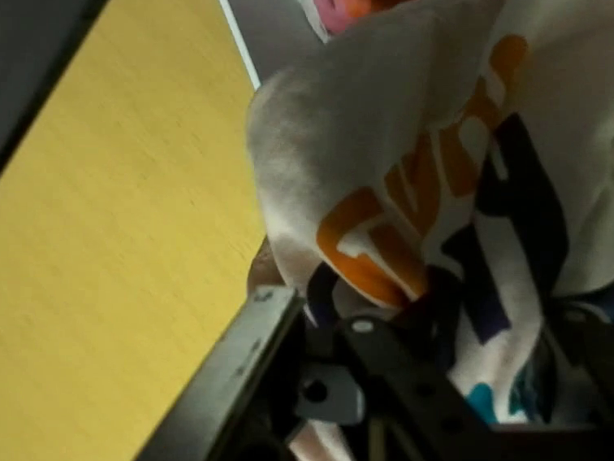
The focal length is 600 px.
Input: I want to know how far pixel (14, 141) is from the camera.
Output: 85.8 cm.
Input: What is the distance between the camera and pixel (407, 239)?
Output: 15.6 cm.
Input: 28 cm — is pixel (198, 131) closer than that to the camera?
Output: No.
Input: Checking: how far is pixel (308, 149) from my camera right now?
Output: 16.2 cm.
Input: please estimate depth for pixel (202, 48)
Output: 63.7 cm.
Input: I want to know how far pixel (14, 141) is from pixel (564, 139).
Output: 84.7 cm.
